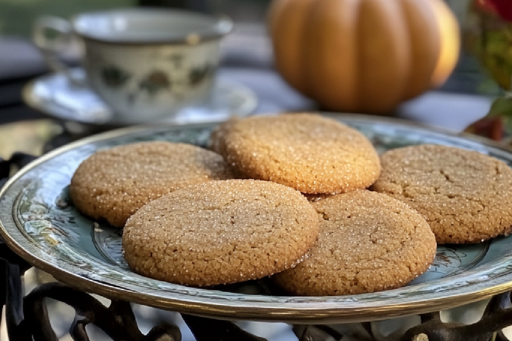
From the viewpoint of this photo, the white teacup at (141,58) is 0.480 meters away.
In the real scene, the teacup handle at (54,43) and the cookie with cracked surface at (220,232) are separated by 0.255 meters, point to point.
Along the camera's viewing axis, pixel (434,20) is 0.533 meters out.
The additional distance from the camera to the white saucer at (99,113), beyond the cookie with cracked surface at (220,232), is 0.182 meters.
When pixel (227,241) and pixel (161,89) are compared by distance to the camera, the closer is pixel (227,241).
In this image, the depth of the teacup handle at (54,43) is roughly 0.530 meters.
